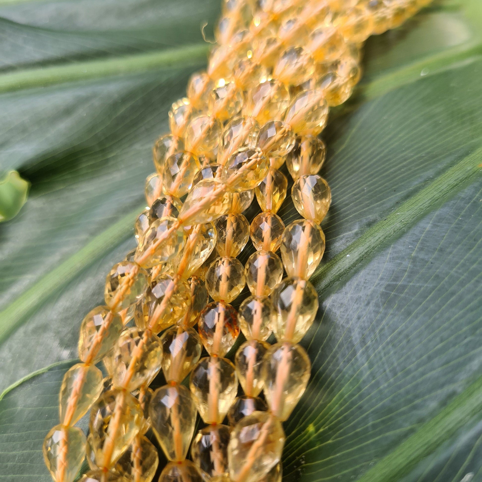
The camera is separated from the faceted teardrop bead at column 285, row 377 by 0.091 m.
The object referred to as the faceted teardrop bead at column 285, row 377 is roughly 0.010 m long.
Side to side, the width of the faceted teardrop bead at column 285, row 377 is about 0.006 m.
